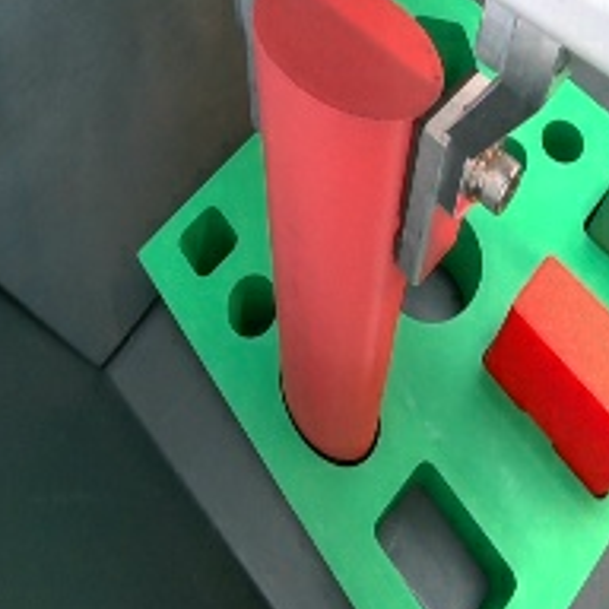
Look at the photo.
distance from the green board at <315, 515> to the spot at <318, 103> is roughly 151 millimeters
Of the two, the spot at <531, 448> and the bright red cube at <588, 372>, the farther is the spot at <531, 448>.
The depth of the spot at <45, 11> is 264 millimeters.
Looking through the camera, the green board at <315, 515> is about 221 millimeters away.
